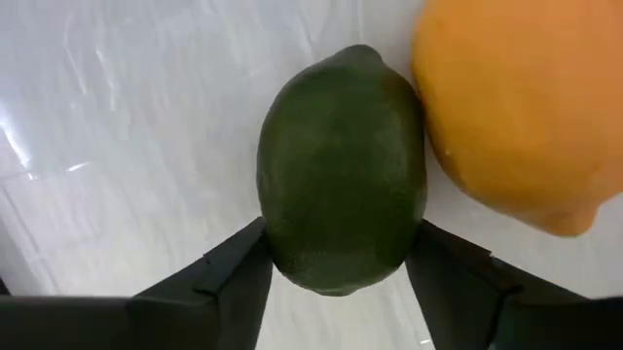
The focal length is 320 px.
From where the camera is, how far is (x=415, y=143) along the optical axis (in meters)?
0.082

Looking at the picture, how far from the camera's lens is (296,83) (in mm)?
86

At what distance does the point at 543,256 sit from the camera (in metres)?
0.123

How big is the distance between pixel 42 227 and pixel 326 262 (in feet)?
0.525

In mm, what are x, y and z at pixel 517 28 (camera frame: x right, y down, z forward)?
(44, -32, 68)

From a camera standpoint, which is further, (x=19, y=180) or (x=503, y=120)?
(x=19, y=180)

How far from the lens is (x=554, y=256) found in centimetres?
12.3

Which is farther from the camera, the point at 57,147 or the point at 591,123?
the point at 57,147

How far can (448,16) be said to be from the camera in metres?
0.074

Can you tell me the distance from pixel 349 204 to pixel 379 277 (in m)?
0.025

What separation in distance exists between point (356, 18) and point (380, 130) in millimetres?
58

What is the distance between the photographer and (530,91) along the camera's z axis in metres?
0.069

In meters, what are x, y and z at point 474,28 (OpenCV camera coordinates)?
(0.036, -0.034, 0.071)

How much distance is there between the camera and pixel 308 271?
0.090m

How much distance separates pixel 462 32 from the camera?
0.237 feet

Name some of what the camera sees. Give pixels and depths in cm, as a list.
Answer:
- dark green lime [340, 166]: 8.1 cm

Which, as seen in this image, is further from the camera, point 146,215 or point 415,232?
point 146,215

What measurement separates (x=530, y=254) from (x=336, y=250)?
8.9 cm
